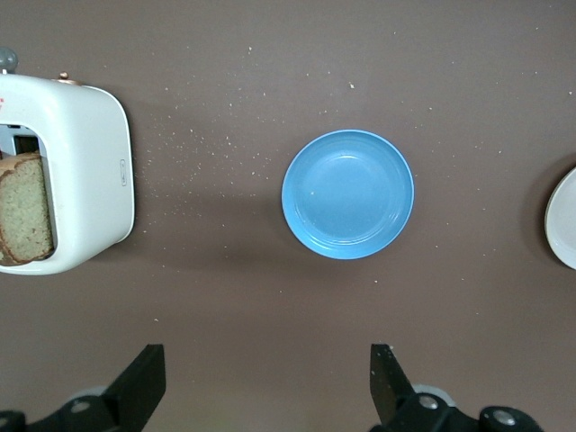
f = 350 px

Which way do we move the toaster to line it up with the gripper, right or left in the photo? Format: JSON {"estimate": "right"}
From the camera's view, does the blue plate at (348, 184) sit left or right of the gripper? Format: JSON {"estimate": "right"}
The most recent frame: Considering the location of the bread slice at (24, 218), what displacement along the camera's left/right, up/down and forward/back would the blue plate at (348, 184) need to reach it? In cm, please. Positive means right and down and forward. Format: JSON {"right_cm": -36.1, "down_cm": 5.3, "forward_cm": -18.1}
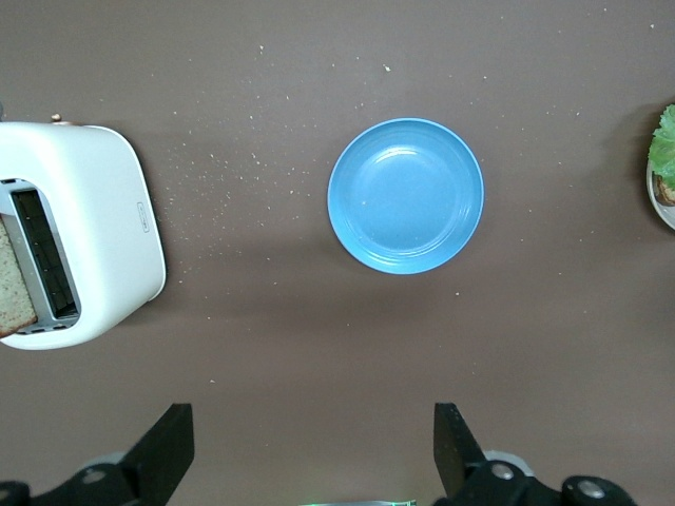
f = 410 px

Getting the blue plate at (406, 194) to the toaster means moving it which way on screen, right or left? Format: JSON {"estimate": "left"}
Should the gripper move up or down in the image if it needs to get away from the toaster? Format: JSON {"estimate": "down"}
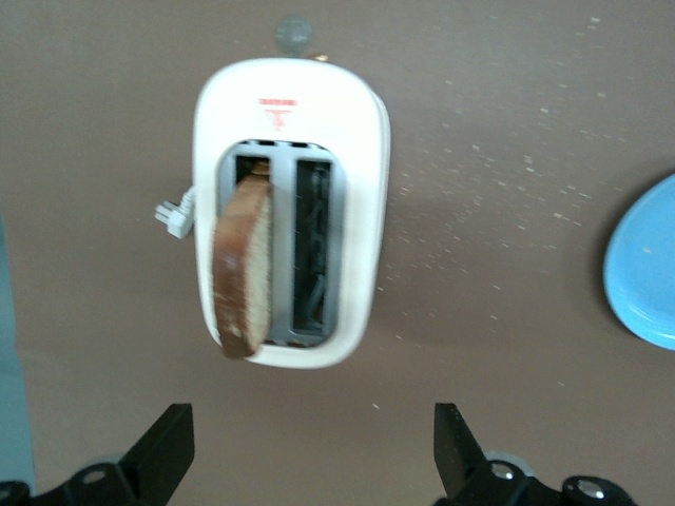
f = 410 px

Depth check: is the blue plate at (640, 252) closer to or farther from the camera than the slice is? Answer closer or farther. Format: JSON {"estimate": "farther"}
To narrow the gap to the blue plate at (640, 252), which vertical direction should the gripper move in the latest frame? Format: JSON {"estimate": "up"}
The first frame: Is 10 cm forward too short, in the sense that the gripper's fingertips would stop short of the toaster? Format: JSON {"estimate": true}
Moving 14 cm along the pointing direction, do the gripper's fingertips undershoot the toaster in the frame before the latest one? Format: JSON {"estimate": true}
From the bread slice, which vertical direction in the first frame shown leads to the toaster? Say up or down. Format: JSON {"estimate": "up"}
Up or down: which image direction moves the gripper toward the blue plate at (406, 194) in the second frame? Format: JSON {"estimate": "up"}
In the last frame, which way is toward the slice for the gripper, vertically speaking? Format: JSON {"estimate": "up"}
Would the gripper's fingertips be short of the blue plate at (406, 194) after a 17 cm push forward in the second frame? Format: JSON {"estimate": true}
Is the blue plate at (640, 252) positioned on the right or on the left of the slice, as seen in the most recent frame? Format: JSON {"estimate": "right"}
